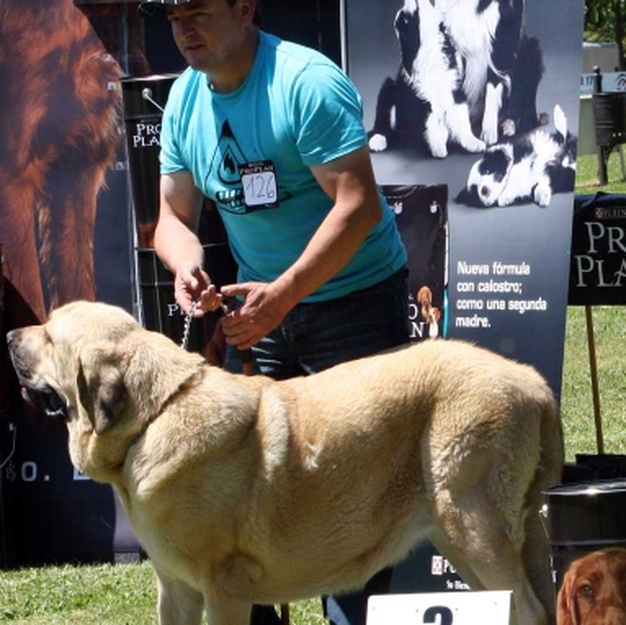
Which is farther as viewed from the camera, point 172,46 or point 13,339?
point 172,46

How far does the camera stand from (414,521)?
9884 millimetres

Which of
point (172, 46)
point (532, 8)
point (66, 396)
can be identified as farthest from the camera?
point (172, 46)

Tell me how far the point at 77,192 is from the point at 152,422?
19.9 ft

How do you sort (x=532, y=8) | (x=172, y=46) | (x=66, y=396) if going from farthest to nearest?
(x=172, y=46) > (x=532, y=8) > (x=66, y=396)

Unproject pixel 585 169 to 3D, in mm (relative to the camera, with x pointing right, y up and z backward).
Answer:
(4911, 2574, -58055)

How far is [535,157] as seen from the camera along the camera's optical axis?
1243 centimetres

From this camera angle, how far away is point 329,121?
960 cm

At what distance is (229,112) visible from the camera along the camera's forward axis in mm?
9923

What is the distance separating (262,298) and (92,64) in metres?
5.76

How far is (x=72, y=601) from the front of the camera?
46.2ft

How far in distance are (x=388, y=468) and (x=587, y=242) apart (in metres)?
5.15

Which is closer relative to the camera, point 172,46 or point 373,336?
point 373,336

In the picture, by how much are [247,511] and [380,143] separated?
3.67 m

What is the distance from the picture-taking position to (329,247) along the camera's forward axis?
31.4 feet

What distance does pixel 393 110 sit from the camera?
42.4ft

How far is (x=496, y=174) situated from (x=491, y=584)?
3059 millimetres

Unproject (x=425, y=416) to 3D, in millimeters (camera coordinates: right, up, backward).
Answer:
(339, -312, -9713)

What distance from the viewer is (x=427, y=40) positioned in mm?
12733

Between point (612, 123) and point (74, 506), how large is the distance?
3379 centimetres

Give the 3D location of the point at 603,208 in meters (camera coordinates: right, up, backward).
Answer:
(1.32, 0.47, -14.59)

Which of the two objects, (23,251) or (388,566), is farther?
(23,251)

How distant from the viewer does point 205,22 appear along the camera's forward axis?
9675 millimetres
